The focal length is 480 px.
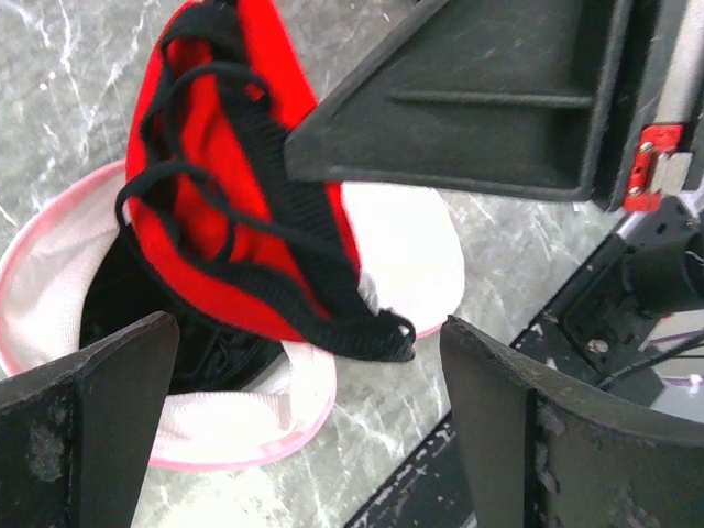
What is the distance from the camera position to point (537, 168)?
124 mm

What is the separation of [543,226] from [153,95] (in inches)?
14.35

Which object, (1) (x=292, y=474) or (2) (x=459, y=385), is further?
(1) (x=292, y=474)

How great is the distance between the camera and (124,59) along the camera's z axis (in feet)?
1.094

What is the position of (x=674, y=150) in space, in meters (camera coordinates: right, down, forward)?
(0.069, -0.024, 0.104)

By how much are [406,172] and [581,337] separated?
33.7cm

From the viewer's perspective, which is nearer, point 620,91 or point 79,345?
point 620,91

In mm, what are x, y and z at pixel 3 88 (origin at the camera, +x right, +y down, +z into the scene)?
(-233, -117, 302)

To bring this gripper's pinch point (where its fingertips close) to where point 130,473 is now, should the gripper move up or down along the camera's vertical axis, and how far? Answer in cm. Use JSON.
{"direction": "down", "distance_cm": 3.2}

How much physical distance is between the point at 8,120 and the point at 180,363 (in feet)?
0.660

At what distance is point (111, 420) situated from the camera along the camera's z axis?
10.1cm

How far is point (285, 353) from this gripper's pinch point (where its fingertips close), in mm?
150

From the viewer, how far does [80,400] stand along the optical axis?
88 millimetres

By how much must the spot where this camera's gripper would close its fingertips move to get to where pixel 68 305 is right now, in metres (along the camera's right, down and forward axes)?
(-0.116, 0.001, 0.061)

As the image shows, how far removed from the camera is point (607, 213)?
45.4cm

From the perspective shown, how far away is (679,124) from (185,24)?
0.413 ft

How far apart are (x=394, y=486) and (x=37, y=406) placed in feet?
0.987

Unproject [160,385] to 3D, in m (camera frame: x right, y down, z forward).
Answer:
(-0.055, 0.035, 0.132)

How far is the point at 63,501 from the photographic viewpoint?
8.3 cm

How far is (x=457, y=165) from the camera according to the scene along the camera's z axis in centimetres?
12.9

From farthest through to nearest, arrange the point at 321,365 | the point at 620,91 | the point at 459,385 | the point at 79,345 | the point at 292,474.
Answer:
the point at 292,474 → the point at 321,365 → the point at 79,345 → the point at 459,385 → the point at 620,91

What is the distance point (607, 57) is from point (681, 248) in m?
0.350

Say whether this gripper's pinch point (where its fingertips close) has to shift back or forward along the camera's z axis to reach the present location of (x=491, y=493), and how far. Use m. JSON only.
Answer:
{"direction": "back", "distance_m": 0.045}

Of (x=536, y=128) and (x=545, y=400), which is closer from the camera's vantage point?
(x=545, y=400)

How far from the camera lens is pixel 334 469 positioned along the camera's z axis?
32.3 centimetres

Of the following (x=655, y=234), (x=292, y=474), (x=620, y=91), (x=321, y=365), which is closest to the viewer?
(x=620, y=91)

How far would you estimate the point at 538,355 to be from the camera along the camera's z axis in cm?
39.6
